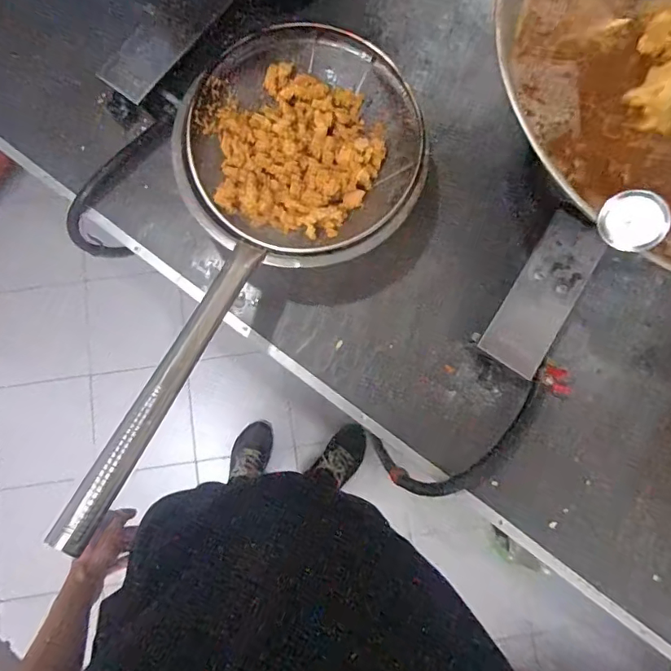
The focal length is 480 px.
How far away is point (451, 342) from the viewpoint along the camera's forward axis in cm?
74.0

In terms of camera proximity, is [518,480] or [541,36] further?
[518,480]

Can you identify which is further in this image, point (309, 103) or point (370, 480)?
point (370, 480)

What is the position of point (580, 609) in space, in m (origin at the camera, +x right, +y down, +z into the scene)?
(0.682, 0.760, 1.494)

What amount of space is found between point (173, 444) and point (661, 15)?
1430 millimetres

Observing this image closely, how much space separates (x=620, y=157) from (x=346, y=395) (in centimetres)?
45.0

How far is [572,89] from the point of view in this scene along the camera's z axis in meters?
0.529

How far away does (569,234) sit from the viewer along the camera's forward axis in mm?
695

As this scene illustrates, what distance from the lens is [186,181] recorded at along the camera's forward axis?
60.0cm

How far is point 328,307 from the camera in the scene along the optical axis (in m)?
0.724

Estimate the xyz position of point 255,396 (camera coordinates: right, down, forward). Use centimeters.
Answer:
(-25.2, 18.1, 149.8)

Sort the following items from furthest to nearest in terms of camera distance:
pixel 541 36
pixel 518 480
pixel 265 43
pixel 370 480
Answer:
1. pixel 370 480
2. pixel 518 480
3. pixel 265 43
4. pixel 541 36

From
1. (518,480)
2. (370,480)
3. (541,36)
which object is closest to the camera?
(541,36)

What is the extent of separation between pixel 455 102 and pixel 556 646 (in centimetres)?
151.7

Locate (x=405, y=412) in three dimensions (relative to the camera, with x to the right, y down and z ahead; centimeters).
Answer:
(10.0, 10.9, 73.0)

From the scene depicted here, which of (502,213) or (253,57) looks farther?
(502,213)

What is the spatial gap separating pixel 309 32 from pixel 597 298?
572 millimetres

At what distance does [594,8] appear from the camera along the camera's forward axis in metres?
0.533

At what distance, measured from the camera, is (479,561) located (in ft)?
4.964

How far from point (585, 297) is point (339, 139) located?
0.437 meters

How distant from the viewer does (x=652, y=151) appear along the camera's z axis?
524 millimetres

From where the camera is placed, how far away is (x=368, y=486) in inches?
58.41

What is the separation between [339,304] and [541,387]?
12.07 inches
